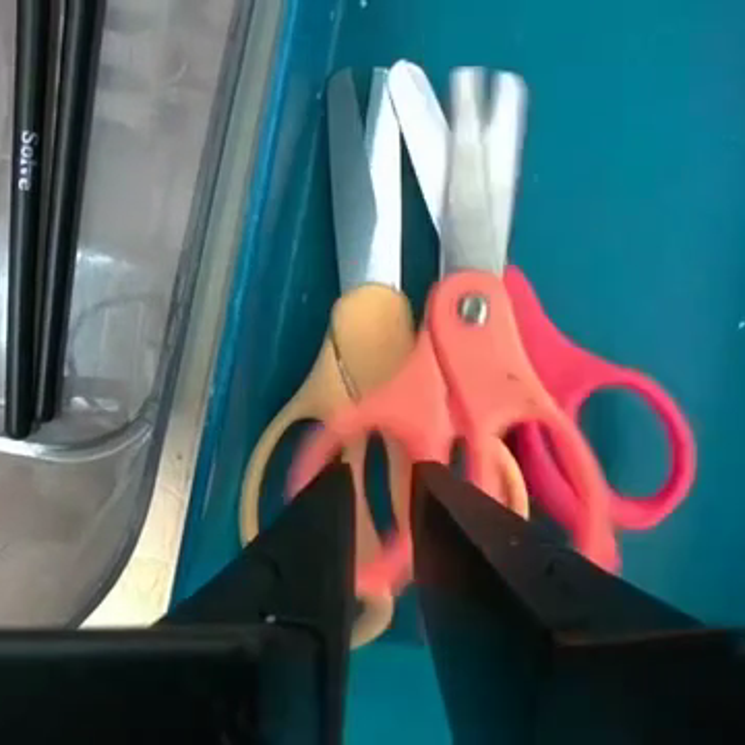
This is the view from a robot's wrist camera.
Operator: How far do the fingertips need to slide left or right to match up with the blue tray seen at (739, 207) (inches)? A rough figure will do. Number only. Positive means left.
Robot: -4
Operator: At what distance from the camera does the blue tray seen at (739, 207) appear (inches)? A rough figure will do. Number only.
Robot: 6
Operator: To get the blue tray seen at (739, 207) straight ahead of the gripper, up or down in its camera view?
Robot: up
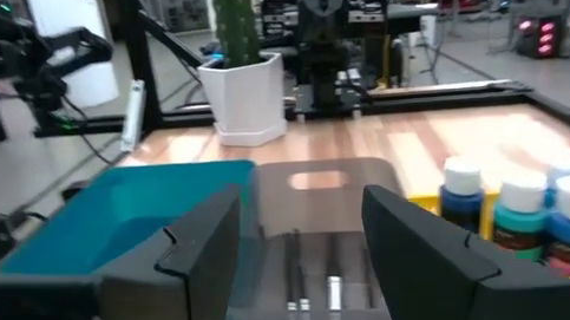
Operator: How far do the fingertips need to slide left or right to match up with the bottles seen at (526, 214) (inches)? A rough figure will do. Number only. Positive means left.
Robot: -7
Operator: At what distance from the camera does the brushes seen at (305, 302) appear (inches)? A rough figure will do. Number only.
Robot: 12
Operator: To get the brushes seen at (305, 302) straight ahead of the gripper, up or down in its camera view?
Robot: down
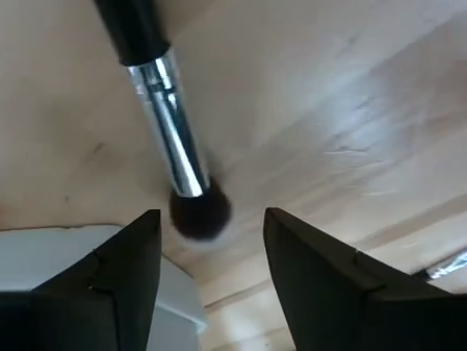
Operator: At what distance from the camera does the dark-handled brush seen at (164, 122) appear (inches)? A rough figure will do. Number only.
Robot: 3
Operator: To get the dark-handled brush seen at (164, 122) straight ahead of the gripper, up or down in its camera view?
Robot: up
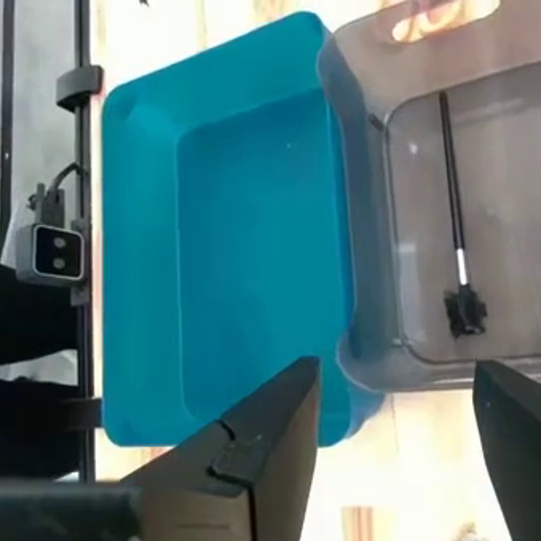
Operator: At what distance from the camera does the dark brush seen at (454, 208) appear (inches)? A rough figure will do. Number only.
Robot: 13
